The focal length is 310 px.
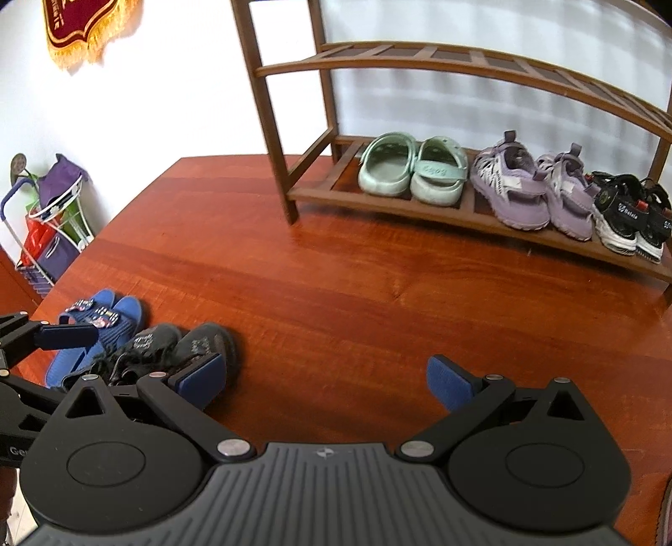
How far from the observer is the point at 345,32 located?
41.9 centimetres

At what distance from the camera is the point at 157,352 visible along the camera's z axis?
0.936ft

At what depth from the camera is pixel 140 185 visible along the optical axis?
0.970m

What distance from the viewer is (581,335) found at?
29.4 cm

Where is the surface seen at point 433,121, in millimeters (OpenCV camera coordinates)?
(193, -294, 498)

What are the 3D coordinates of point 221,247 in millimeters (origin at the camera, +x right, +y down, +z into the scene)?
(-172, -55, 483)

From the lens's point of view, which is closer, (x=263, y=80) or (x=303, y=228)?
(x=263, y=80)

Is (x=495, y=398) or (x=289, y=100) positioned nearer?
(x=495, y=398)

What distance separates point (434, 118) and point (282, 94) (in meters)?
0.309

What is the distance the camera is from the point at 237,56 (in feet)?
1.691

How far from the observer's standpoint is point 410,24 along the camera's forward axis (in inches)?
14.61

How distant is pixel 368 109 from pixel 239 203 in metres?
0.306

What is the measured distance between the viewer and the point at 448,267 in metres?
0.396

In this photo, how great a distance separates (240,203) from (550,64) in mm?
606

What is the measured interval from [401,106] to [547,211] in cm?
32.5

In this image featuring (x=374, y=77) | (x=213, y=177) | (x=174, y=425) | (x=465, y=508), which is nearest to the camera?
(x=465, y=508)

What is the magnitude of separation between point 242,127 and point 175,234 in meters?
0.315

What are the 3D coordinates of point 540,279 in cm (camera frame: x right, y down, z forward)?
(29.1, -0.3, 35.9)

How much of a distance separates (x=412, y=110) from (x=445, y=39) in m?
0.156

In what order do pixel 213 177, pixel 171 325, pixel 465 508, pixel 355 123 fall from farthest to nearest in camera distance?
pixel 213 177, pixel 355 123, pixel 171 325, pixel 465 508

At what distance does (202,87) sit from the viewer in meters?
0.600

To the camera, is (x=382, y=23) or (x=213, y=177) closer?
(x=382, y=23)

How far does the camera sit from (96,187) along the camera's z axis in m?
1.100
